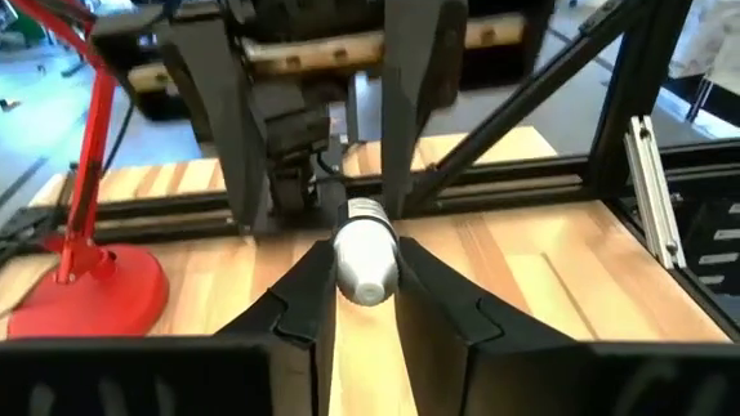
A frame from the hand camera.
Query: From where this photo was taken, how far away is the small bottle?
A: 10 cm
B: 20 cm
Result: A
